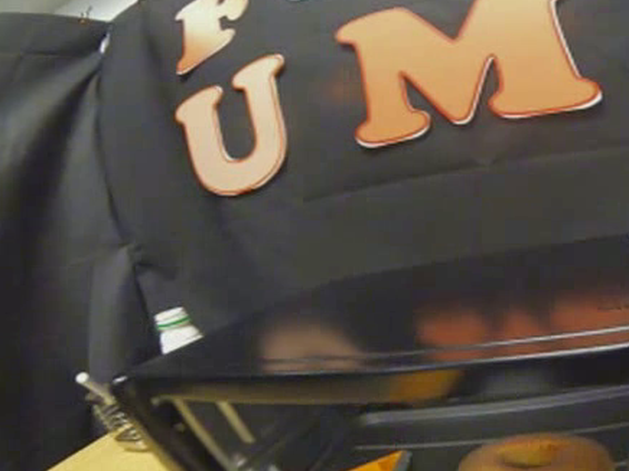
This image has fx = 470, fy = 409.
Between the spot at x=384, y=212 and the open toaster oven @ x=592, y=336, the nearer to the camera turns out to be the open toaster oven @ x=592, y=336.
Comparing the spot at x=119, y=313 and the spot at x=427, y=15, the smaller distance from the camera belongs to the spot at x=427, y=15.
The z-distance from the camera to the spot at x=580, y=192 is 25.2 inches.
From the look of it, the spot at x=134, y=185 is 45.1 inches from the camera.
